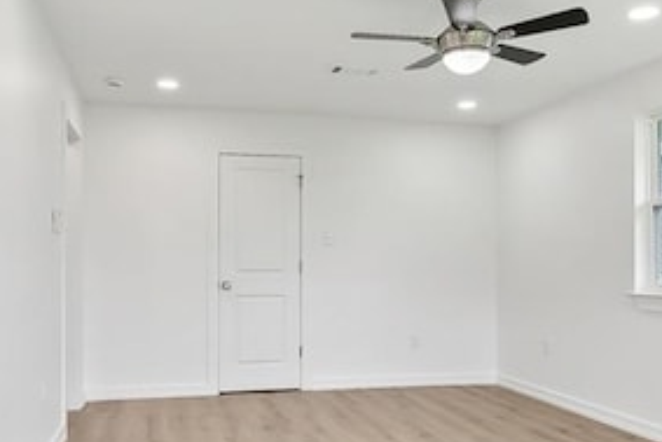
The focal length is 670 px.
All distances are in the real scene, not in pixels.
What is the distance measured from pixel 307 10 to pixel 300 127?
2.47 metres

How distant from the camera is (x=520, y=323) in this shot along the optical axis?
593cm

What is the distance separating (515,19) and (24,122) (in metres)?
2.53

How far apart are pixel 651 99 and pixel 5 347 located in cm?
405

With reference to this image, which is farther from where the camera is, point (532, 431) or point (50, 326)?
point (532, 431)

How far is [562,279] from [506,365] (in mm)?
1206

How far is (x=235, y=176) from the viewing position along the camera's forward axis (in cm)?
577

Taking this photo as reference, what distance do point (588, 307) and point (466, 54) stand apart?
8.62 feet

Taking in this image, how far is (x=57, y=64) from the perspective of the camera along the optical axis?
12.8 ft

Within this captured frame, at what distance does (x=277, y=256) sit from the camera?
583 cm

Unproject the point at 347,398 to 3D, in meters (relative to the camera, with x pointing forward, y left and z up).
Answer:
(5.48, -0.13, -1.50)

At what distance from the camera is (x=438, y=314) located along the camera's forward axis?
621 cm

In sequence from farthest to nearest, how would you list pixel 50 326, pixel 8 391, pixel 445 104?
pixel 445 104, pixel 50 326, pixel 8 391

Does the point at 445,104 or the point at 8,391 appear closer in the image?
the point at 8,391

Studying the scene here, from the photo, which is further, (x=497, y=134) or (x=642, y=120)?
(x=497, y=134)

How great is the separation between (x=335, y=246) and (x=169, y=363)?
5.80 ft

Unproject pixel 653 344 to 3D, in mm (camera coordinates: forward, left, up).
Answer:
(4315, -2084, -813)

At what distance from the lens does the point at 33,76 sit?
319cm

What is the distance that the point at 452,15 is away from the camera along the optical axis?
322cm

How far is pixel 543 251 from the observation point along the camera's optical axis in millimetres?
5630

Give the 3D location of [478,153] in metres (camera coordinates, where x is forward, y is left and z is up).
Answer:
(6.40, -1.39, 0.62)

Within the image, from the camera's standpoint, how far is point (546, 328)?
218 inches

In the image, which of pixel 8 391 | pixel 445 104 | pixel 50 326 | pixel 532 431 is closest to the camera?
pixel 8 391
